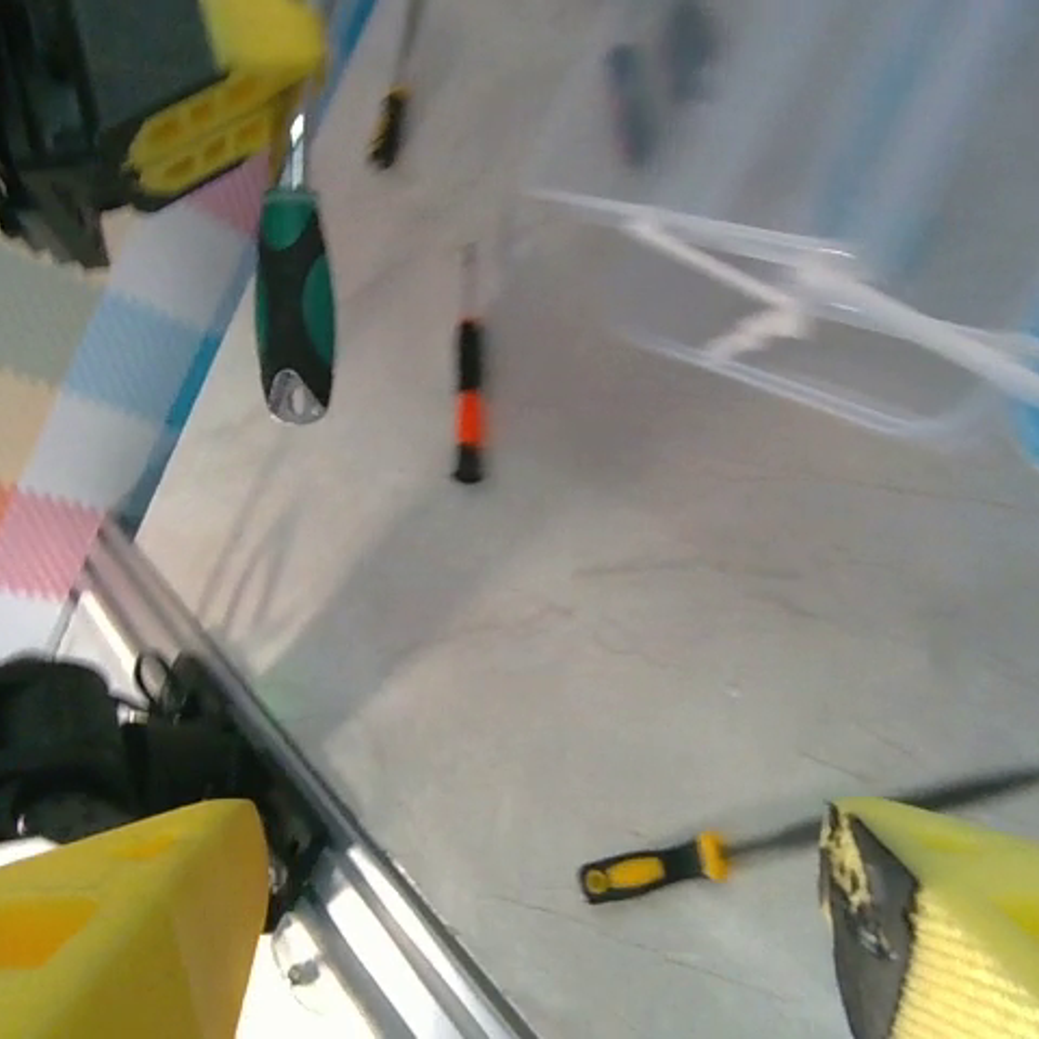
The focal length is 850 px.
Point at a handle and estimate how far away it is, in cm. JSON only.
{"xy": [295, 304], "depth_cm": 23.7}
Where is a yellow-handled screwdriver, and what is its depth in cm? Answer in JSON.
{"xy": [656, 873], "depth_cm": 30.9}
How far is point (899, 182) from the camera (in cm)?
32.7
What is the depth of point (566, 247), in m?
0.440
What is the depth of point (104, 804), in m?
0.415
